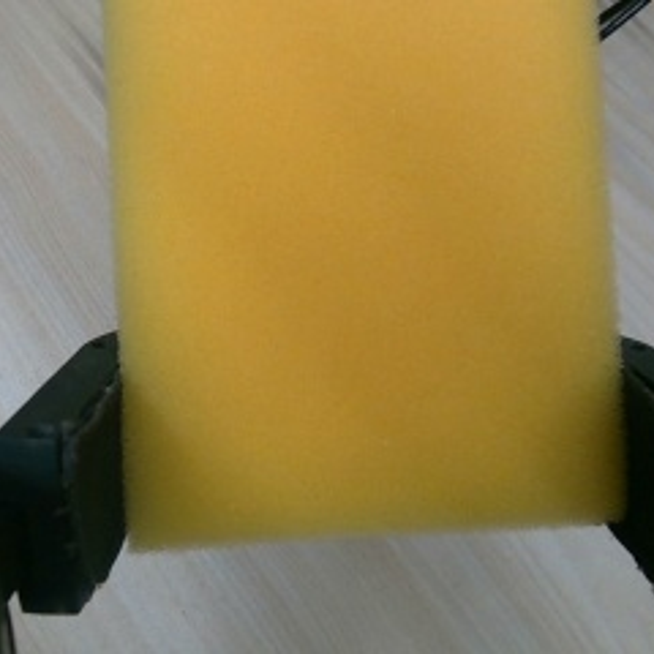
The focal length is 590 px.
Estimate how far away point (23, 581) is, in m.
0.069
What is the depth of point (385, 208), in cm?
7.9
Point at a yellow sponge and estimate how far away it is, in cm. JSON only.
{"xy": [369, 325], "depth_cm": 7.9}
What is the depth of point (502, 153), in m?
0.079
